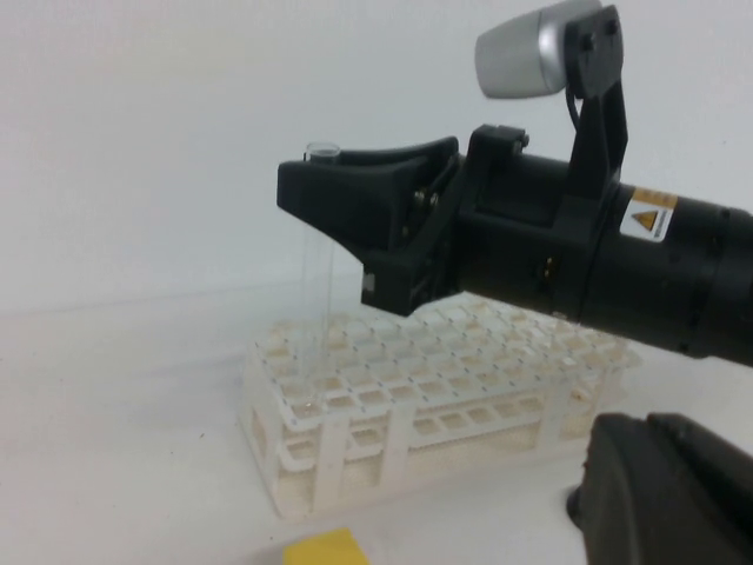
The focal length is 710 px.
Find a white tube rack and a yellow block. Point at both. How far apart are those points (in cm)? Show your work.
White tube rack: at (451, 417), depth ≈ 43.9 cm
Yellow block: at (335, 547), depth ≈ 37.1 cm
Offset in the image plane ≈ 8.6 cm
Depth offset = 43.9 − 37.1 = 6.8 cm
Total distance = √(offset in the image plane² + depth offset²) = √(8.6² + 6.8²) = 11.0 cm
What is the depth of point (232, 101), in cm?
55.8
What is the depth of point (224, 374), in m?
0.527
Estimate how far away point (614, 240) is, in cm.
28.0
